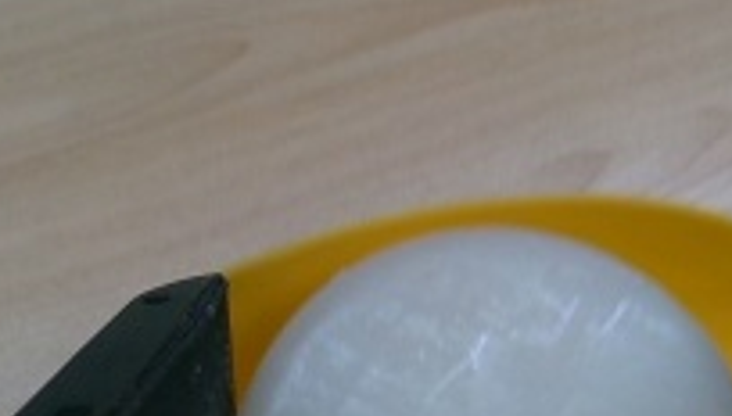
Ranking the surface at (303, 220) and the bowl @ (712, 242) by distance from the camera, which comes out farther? surface at (303, 220)
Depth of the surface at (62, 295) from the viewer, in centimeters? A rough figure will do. 17
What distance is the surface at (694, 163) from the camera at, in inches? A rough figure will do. 7
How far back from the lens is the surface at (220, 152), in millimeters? 185
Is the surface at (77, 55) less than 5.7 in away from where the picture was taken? No.
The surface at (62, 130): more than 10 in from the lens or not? No.
